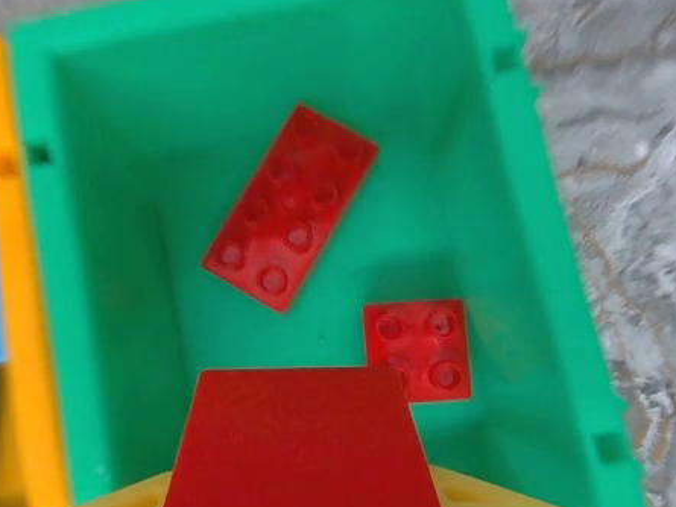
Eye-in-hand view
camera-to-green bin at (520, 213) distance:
13.6 cm.
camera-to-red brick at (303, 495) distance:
6.7 cm.
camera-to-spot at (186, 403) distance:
19.5 cm.
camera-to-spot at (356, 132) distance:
20.8 cm.
